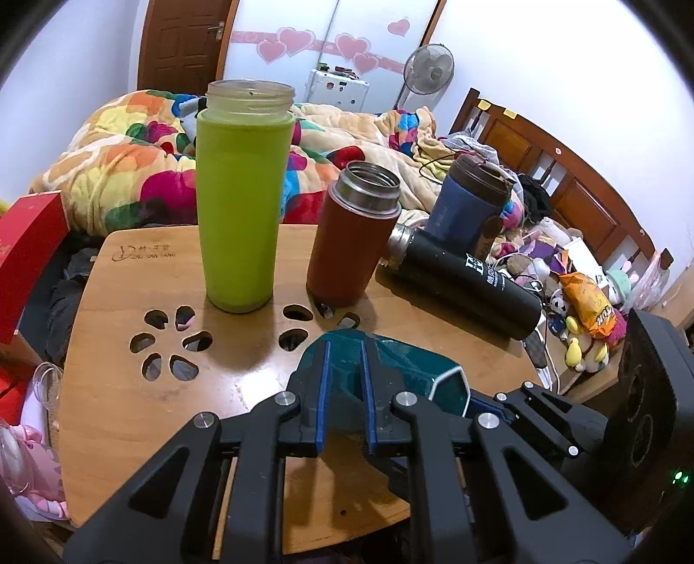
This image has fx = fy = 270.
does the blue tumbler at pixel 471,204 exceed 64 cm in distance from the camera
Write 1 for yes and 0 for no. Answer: 0
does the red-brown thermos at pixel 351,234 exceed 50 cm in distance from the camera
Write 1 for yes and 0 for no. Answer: 0
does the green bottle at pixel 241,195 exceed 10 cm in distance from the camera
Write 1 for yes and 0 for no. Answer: 1
